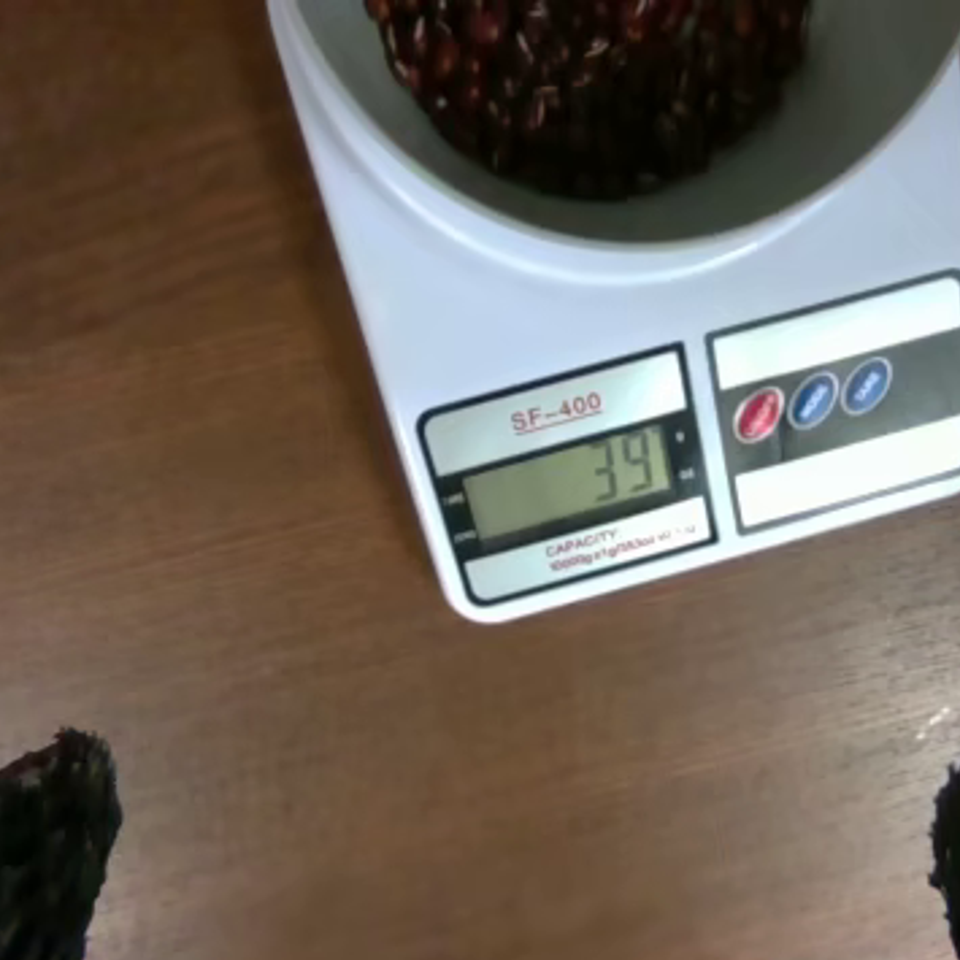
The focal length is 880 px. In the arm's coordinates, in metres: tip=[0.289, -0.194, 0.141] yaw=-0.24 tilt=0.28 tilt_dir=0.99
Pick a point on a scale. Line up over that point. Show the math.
Scale: at (682, 366)
Going straight down, the gripper lands at: (490, 518)
Gap right in the picture ≈ 0.047 m
Gap up in the picture ≈ 0.039 m
Picture right, in the arm's axes = (cos(yaw), sin(yaw)) = (cos(-0.24), sin(-0.24)) = (0.971, -0.238)
Picture up, in the arm's axes = (-sin(yaw), cos(yaw)) = (0.238, 0.971)
Move = gap right * picture right + gap up * picture up = 0.047 * (0.971, -0.238) + 0.039 * (0.238, 0.971) = (0.055, 0.027) m
New position = tip + move = (0.289, -0.194) + (0.055, 0.027) = (0.344, -0.167) m
Length of the move = sqrt(0.055^2 + 0.027^2) = 0.061 m
Lined up already (within 0.02 m)? 0.061 >= 0.02, so no
